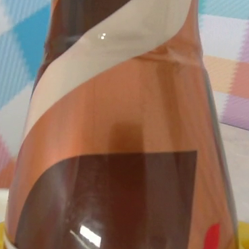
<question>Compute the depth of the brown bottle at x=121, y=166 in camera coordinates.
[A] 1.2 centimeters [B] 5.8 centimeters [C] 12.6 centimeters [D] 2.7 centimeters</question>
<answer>[B] 5.8 centimeters</answer>
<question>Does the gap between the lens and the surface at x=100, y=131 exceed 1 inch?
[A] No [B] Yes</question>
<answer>[B] Yes</answer>
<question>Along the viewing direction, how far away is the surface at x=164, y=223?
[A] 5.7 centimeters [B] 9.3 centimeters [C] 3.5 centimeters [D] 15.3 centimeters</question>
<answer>[A] 5.7 centimeters</answer>
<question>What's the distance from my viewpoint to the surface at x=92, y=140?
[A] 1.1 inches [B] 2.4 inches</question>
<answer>[B] 2.4 inches</answer>
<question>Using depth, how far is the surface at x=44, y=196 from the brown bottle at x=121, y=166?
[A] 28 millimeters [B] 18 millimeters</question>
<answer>[B] 18 millimeters</answer>
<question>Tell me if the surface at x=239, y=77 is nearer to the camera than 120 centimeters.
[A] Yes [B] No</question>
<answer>[A] Yes</answer>
